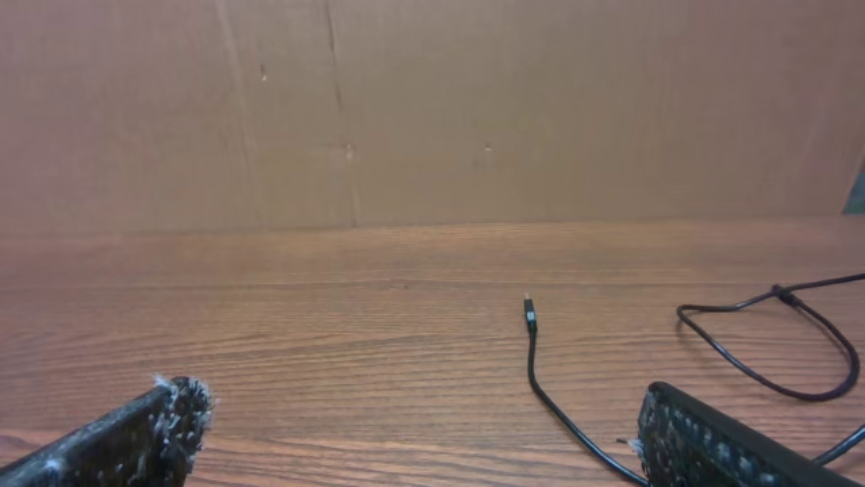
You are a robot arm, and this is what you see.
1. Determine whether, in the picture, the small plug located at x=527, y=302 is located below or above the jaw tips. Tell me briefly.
In the picture, the small plug located at x=527, y=302 is above the jaw tips.
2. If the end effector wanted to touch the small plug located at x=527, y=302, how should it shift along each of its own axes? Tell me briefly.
It's 9.6 cm right, 16.4 cm down and 29.9 cm forward.
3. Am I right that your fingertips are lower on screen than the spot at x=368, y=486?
No.
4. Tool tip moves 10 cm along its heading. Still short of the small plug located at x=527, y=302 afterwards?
yes
